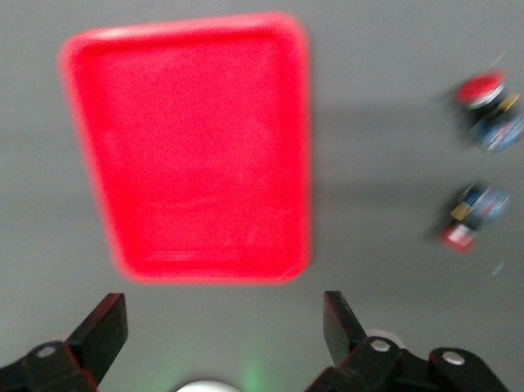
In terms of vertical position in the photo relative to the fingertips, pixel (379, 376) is further down.
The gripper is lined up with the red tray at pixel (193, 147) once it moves 59 millimeters left and 88 millimeters up.
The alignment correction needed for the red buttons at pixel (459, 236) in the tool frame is 291 millimeters right and 28 millimeters down.
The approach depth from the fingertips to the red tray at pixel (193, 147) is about 276 millimeters.
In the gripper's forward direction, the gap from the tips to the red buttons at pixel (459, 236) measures 279 millimeters.
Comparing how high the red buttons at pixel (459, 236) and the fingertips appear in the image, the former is higher.
